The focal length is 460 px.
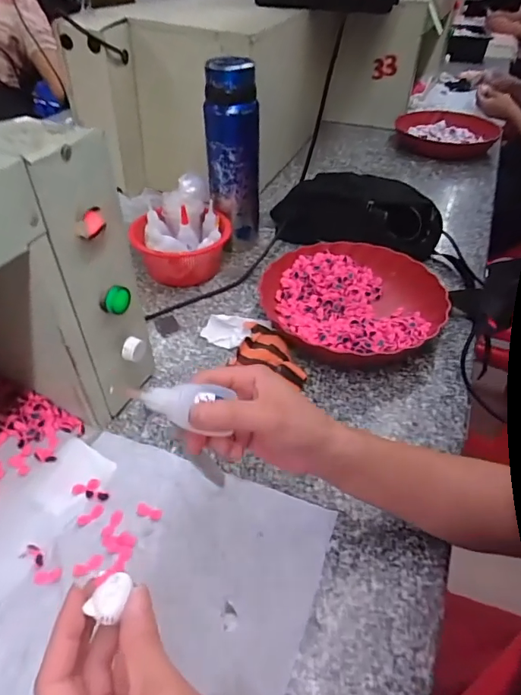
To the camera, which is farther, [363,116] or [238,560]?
[363,116]

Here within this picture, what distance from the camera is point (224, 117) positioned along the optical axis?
0.650 metres

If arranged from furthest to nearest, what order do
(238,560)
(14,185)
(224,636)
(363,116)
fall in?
(363,116), (238,560), (224,636), (14,185)

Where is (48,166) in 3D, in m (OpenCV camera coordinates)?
(-0.155, -0.132, 0.337)

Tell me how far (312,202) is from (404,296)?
22.3cm

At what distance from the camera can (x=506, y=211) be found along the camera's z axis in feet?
4.711

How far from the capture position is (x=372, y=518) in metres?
0.434

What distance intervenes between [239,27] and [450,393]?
0.866m

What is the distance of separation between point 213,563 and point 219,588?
2.2 cm

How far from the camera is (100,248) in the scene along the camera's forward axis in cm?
41.2

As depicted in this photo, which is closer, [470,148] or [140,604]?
[140,604]

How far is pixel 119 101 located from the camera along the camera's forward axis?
0.917 metres

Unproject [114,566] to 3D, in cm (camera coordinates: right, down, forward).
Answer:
(-12.6, 18.8, 39.7)

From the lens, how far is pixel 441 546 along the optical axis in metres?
0.412

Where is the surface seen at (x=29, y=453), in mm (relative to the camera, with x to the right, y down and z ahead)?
(-229, 105, 458)

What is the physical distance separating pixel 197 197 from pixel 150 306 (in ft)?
0.579

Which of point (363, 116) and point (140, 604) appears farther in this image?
point (363, 116)

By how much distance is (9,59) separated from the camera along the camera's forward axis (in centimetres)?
144.6

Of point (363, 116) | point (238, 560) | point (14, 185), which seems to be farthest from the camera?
point (363, 116)

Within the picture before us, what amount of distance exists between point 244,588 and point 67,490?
0.193 m

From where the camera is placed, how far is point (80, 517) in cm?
43.0

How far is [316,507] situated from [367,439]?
0.125 m

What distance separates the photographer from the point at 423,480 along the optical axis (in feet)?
1.191
